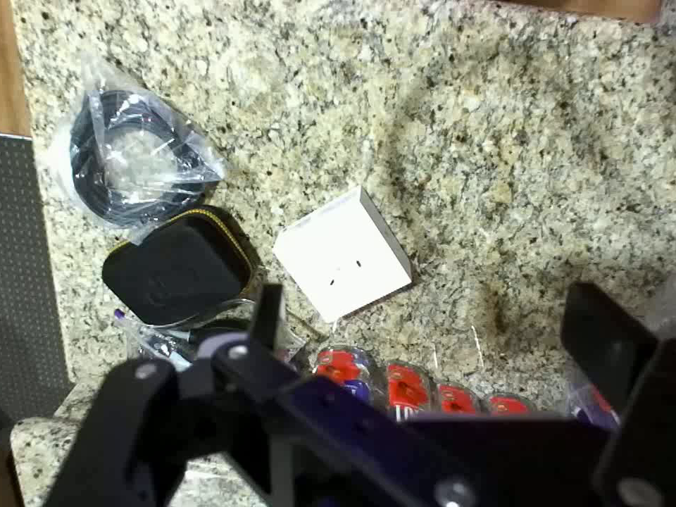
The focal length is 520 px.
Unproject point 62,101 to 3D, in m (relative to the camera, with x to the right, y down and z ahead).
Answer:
(-0.267, -0.148, 0.497)

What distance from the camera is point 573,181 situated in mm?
493

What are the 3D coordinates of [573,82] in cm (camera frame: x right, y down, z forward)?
(20.5, -14.9, 45.3)

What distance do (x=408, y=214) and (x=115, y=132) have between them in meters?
0.293

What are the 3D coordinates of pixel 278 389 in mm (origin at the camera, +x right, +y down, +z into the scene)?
(-11, 26, 98)

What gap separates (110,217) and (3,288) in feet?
4.796

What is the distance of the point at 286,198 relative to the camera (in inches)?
20.60

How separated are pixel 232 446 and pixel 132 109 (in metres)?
0.433

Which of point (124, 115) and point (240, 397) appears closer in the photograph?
point (240, 397)

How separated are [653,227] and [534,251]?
112 millimetres

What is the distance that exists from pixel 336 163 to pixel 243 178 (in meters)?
0.094

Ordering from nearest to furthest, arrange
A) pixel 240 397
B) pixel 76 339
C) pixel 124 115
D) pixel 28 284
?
pixel 240 397 → pixel 124 115 → pixel 76 339 → pixel 28 284

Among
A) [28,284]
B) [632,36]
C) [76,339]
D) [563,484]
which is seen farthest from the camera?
[28,284]

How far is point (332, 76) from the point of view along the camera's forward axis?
46.5 centimetres

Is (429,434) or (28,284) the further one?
(28,284)

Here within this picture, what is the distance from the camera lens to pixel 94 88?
0.482 metres

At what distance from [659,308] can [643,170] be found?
0.144 meters

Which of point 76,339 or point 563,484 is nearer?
point 563,484

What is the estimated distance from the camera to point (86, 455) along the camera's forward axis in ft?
0.279

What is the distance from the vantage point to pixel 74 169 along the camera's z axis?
0.507 meters

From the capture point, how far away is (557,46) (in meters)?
0.441

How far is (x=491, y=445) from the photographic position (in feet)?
0.296

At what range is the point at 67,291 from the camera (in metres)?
0.602
